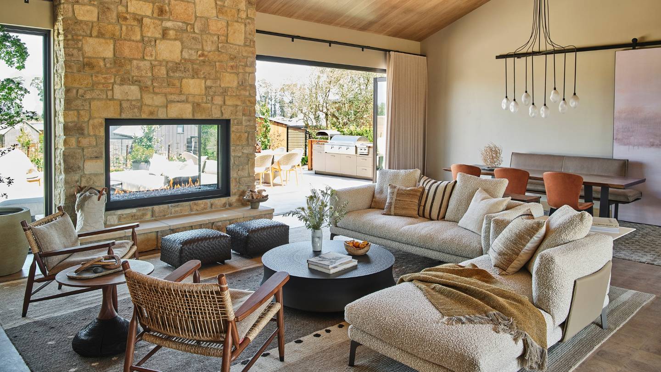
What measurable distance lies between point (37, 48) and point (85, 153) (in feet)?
3.77

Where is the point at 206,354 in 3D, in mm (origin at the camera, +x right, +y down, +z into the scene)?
(-586, 796, 2428)

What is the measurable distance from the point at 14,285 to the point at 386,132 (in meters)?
6.18

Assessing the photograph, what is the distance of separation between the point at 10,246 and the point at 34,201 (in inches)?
37.1

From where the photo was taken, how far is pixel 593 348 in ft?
10.5

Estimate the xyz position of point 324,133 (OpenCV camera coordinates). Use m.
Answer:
(-0.15, -1.39, 13.63)

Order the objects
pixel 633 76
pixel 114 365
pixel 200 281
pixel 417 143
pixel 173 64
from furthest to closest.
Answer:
1. pixel 417 143
2. pixel 633 76
3. pixel 173 64
4. pixel 200 281
5. pixel 114 365

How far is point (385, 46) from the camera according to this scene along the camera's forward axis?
8.85 m

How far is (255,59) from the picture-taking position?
20.7 ft

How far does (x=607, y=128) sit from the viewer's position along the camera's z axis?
7309 millimetres

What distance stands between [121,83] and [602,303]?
4690 millimetres

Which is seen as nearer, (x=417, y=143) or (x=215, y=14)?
(x=215, y=14)

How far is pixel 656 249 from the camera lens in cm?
570

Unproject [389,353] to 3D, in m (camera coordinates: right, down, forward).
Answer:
(0.31, 0.89, 2.73)

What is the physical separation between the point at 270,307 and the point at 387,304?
2.13 ft

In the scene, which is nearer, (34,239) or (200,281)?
(34,239)

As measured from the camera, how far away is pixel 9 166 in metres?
5.02

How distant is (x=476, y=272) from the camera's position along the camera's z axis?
10.7 feet

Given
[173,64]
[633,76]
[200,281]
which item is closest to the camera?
[200,281]

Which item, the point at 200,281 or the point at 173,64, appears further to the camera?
the point at 173,64

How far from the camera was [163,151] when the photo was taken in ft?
19.0

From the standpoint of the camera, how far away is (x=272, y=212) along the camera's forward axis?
20.6ft

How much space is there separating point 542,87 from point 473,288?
6.02 metres
